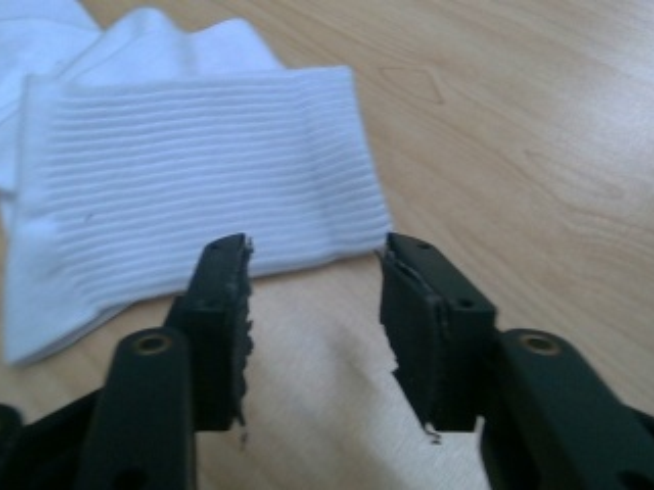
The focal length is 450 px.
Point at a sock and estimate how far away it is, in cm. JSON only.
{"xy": [174, 164], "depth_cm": 15.7}
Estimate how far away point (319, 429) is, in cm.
13.1
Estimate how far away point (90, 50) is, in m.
0.175
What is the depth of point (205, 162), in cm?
15.9
